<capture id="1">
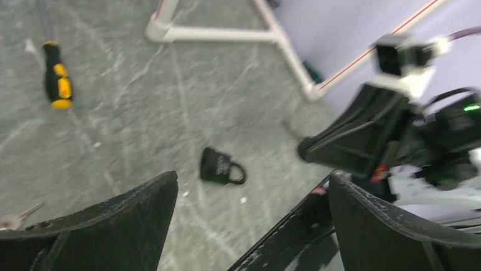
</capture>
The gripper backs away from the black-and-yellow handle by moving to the right.
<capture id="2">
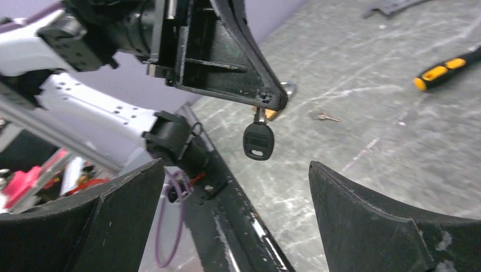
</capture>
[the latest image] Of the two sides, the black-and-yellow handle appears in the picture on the right.
